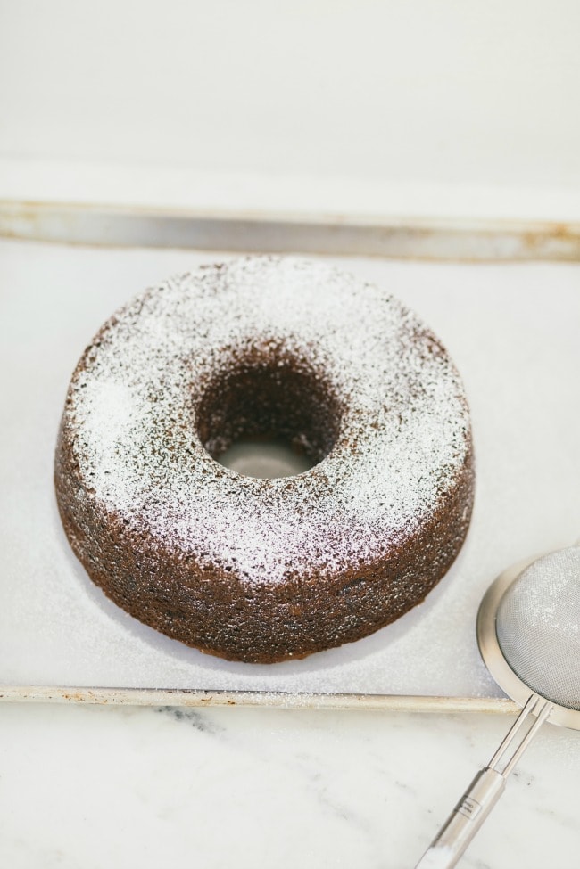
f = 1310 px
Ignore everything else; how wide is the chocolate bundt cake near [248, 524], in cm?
I'd put it at 23.5 centimeters.
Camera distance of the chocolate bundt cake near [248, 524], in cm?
I'd estimate 71.8 centimeters.
